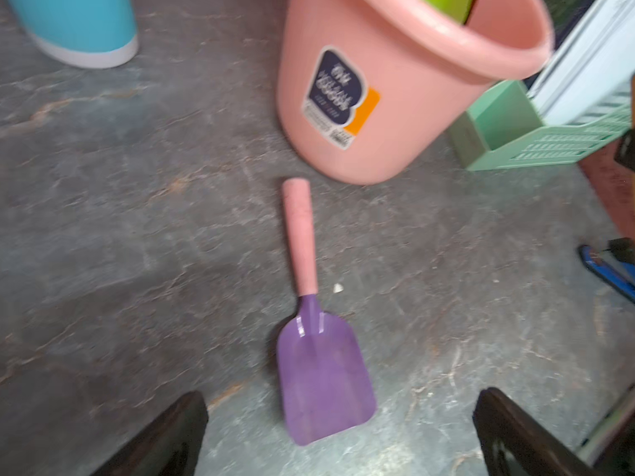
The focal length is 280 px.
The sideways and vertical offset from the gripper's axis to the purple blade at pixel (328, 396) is 0.4 inches left and 4.4 inches down.
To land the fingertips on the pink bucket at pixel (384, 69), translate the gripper 1.1 inches right, 3.9 inches up and 6.0 inches forward.
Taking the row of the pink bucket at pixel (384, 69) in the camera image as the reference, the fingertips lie below it.
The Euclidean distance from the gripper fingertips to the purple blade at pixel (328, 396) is 5.6 inches.
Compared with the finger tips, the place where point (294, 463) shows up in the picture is lower.
